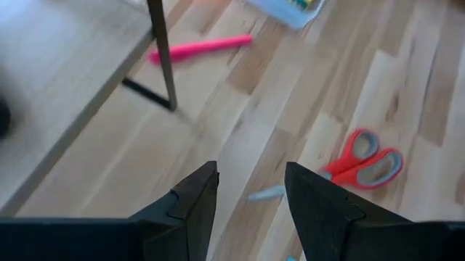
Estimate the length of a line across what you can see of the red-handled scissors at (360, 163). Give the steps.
Real size ≈ 6.3 cm
Opposite edges: (343, 149), (384, 184)
Size in the image = √((384 − 343)² + (184 − 149)²) = 54 px
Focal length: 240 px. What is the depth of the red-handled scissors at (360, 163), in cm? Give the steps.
Depth = focal length × real size / size in the image = 240 × 6.3 / 54 = 28.0 cm
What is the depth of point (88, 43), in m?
0.128
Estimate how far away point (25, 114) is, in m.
0.113
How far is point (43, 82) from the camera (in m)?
0.119
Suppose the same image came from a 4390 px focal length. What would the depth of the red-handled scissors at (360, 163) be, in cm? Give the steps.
Depth = focal length × real size / size in the image = 4390 × 6.3 / 54 = 512.2 cm
